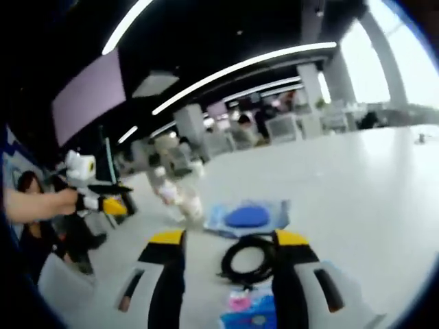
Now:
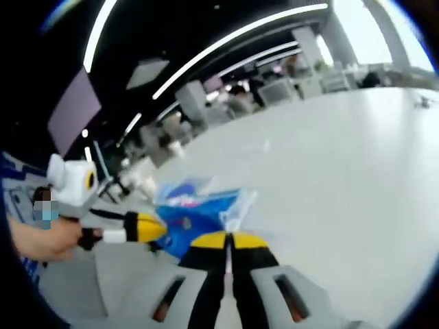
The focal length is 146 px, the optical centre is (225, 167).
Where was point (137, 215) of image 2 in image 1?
moved
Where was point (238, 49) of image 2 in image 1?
[243, 79]
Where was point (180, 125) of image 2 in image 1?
[179, 146]
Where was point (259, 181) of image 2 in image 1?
[334, 202]
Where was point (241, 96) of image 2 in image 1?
[245, 126]
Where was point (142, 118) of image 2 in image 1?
[137, 132]
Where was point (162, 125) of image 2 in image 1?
[154, 143]
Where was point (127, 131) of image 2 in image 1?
[119, 142]
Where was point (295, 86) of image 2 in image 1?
[298, 121]
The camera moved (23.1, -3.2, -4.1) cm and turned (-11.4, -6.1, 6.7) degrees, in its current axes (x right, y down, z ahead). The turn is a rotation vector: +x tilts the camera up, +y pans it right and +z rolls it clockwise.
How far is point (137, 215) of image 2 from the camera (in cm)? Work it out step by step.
Match in image 1: it moved, so can't triangulate
Estimated depth: about 17.9 cm
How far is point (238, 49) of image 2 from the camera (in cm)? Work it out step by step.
Match in image 1: (243, 79)
Lens distortion: too large to triangulate
Estimated depth: about 374.3 cm
